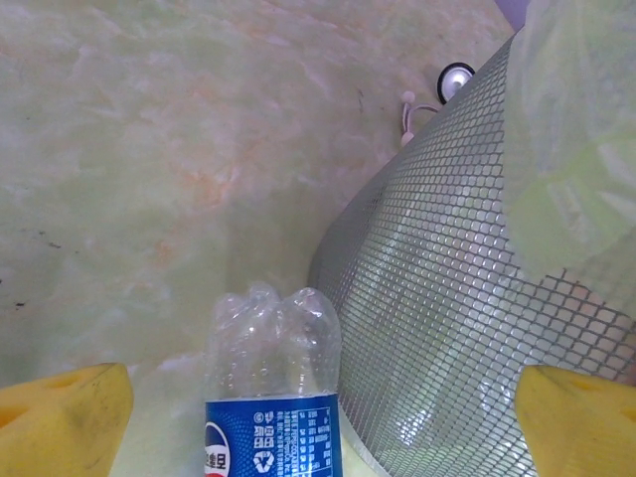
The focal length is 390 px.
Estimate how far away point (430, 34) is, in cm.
43.8
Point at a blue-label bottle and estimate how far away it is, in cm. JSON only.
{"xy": [273, 397], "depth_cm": 14.8}
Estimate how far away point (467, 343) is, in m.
0.137
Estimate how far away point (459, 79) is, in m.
0.382
